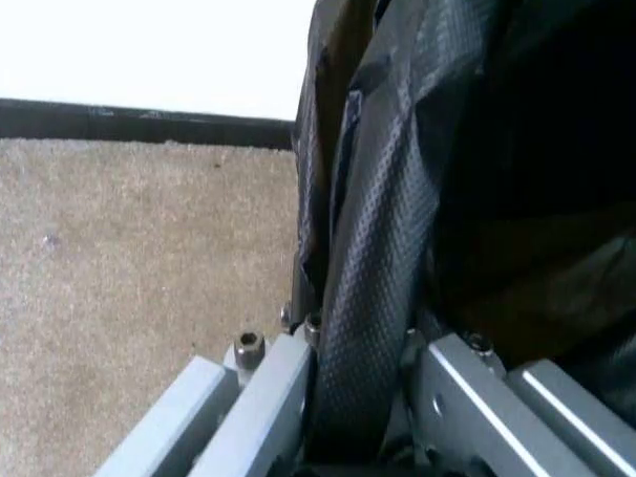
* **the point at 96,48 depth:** 40 cm.
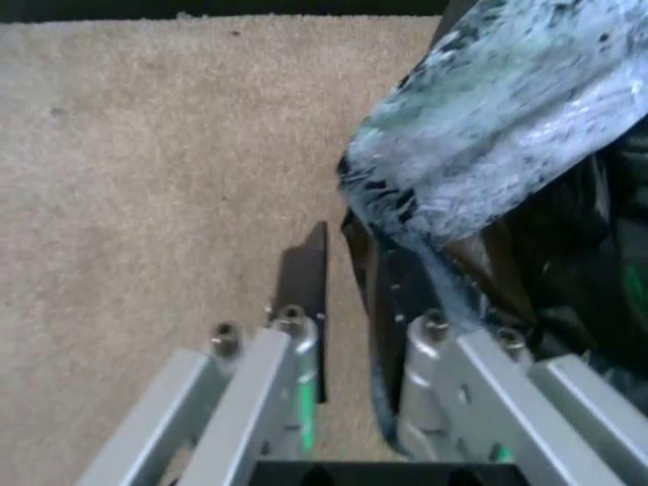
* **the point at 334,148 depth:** 43 cm.
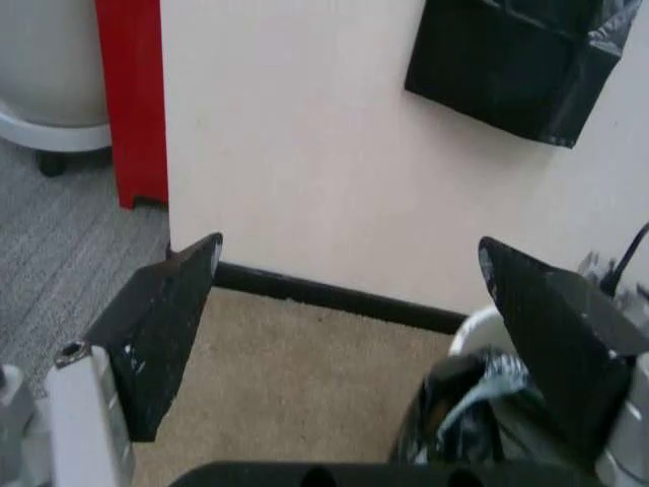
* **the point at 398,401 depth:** 67 cm.
